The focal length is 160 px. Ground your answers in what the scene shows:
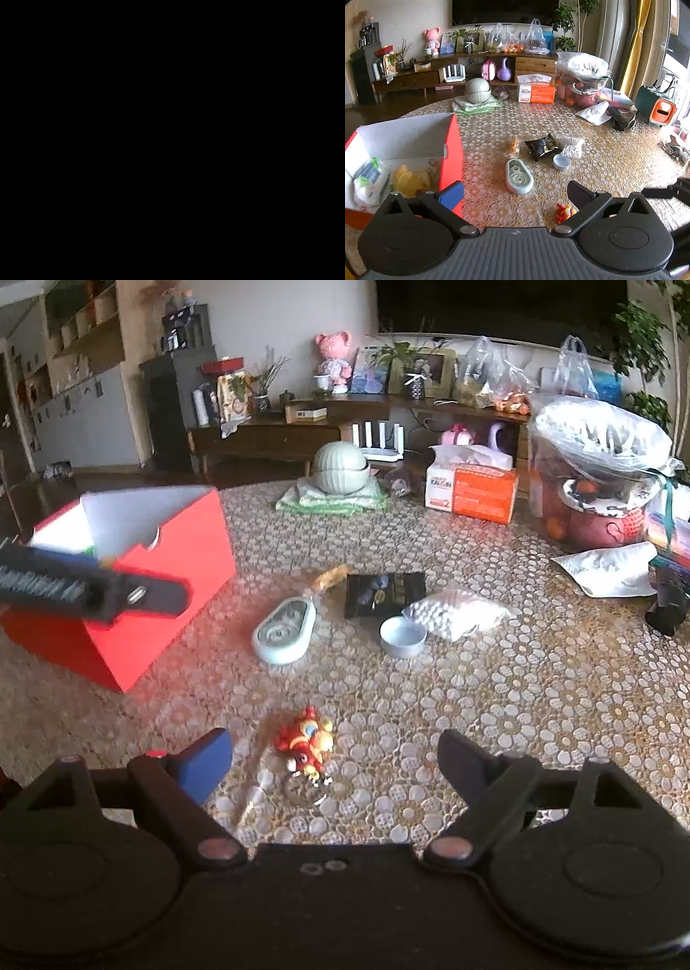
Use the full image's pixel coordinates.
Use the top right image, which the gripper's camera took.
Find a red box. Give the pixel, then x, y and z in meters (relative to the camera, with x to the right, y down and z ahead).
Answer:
(452, 150), at (-0.105, 0.012, 0.252)

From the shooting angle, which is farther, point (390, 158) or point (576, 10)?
point (576, 10)

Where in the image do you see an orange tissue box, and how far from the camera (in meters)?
(536,91), 0.549 meters

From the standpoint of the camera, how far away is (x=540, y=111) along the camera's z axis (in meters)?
0.54

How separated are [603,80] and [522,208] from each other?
0.53 m

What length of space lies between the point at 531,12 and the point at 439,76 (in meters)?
1.26

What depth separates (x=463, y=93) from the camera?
1.81 meters

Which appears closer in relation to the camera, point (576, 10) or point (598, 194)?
point (598, 194)

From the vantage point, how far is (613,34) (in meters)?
1.16

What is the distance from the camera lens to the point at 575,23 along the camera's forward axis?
1.31 metres

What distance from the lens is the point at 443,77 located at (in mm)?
1637

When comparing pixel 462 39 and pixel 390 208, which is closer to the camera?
pixel 390 208

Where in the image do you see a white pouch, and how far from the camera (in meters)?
(595, 112), 0.524 meters

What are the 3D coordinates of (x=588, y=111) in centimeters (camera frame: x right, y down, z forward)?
(26.0, -11.7, 53.4)

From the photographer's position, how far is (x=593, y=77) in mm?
497

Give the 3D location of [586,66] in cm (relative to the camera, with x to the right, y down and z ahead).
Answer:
(24.5, -26.8, 47.9)

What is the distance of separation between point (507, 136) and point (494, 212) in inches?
8.47

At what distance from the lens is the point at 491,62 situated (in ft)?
5.23

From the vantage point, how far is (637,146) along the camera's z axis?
42.8cm

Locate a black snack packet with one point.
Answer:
(542, 146)

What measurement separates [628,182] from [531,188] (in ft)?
0.80

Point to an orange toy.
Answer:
[514,145]

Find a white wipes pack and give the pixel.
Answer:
(368, 183)
